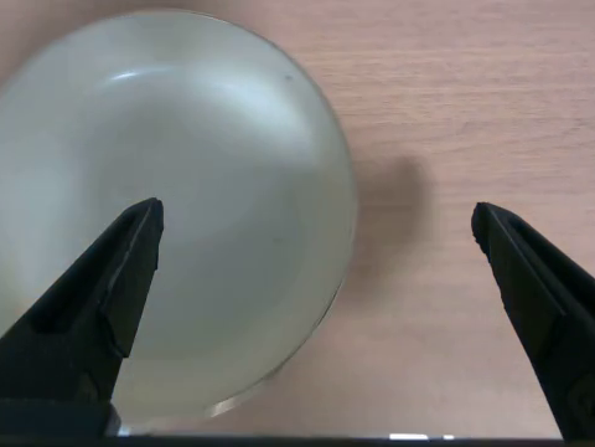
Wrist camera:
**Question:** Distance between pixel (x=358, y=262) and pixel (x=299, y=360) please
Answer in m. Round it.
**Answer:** roughly 0.04 m

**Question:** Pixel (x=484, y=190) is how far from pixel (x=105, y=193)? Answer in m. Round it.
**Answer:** roughly 0.14 m

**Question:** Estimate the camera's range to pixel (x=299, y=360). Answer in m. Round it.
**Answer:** roughly 0.14 m

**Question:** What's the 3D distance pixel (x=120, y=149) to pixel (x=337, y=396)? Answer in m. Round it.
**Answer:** roughly 0.12 m

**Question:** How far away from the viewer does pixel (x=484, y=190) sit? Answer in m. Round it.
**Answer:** roughly 0.16 m

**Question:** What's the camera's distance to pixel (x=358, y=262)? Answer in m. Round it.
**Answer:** roughly 0.15 m

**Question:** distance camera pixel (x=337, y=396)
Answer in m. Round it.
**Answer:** roughly 0.14 m

